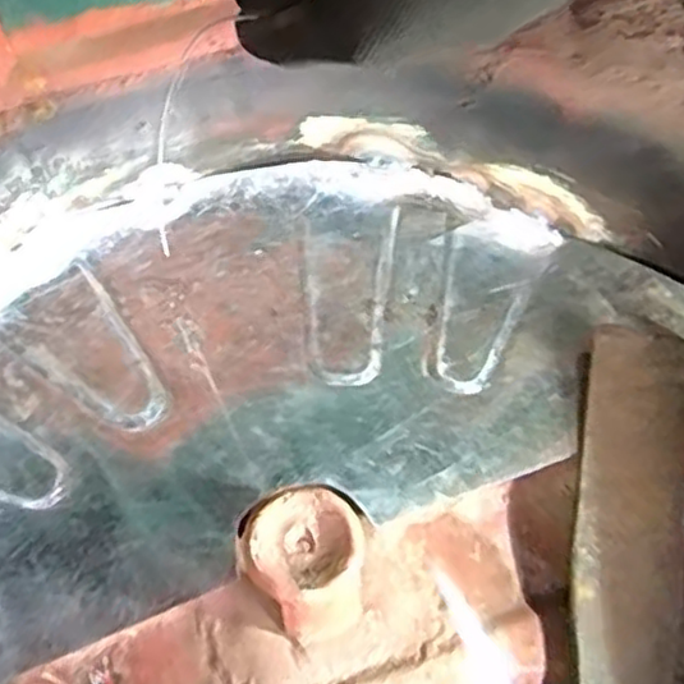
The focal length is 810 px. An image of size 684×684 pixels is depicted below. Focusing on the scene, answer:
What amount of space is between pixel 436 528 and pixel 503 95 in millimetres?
251

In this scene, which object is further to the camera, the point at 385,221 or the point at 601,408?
the point at 385,221

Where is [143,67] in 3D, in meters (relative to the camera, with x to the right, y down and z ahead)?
(-0.114, -0.158, 0.449)

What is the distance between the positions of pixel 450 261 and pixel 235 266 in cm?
14.2

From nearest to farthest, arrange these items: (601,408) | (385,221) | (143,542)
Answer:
(143,542), (601,408), (385,221)

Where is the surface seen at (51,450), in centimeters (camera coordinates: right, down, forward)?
(-16.8, 6.3, 46.0)

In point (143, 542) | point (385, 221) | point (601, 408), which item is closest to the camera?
point (143, 542)

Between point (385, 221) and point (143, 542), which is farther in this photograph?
point (385, 221)

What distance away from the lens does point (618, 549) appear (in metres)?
0.45

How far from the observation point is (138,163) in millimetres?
512

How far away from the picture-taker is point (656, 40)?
46.7 cm

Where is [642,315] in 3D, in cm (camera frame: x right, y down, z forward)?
(18.2, -1.7, 50.9)

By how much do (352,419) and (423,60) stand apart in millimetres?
215

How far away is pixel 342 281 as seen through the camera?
0.53 meters

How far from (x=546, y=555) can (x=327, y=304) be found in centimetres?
19.4

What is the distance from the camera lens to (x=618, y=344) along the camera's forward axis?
49.4cm

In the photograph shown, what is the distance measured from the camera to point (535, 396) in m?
0.49

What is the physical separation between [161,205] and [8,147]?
0.13 m

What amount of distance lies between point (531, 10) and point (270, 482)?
0.28 metres

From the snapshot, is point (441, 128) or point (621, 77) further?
point (441, 128)

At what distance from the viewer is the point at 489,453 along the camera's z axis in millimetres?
466

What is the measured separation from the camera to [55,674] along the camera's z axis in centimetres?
42.5

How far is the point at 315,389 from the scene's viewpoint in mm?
485
